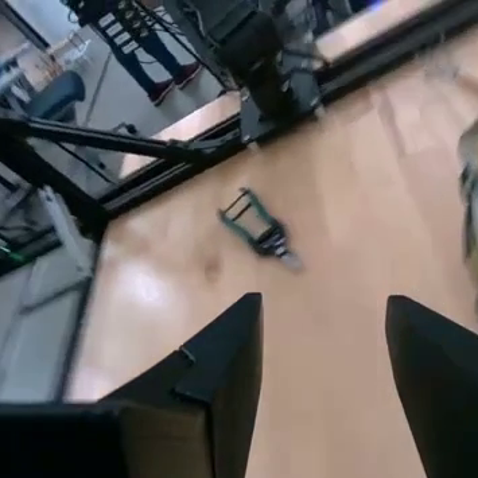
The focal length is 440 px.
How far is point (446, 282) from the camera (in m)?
0.375
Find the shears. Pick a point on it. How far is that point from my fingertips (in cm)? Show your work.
Where the fingertips would meet: pixel (331, 316), depth ≈ 10.9 cm
Shears: pixel (253, 222), depth ≈ 54.7 cm
Forward = object depth − fingertip depth = 54.7 − 10.9 = 43.8 cm
Right of the fingertips ≈ -5.5 cm
Down from the fingertips ≈ -4.2 cm
Distance = √(forward² + right² + down²) = √(43.8² + (-5.5)² + (-4.2)²) = 44.3 cm
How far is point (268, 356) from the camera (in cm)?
42.4
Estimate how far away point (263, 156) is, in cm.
61.8
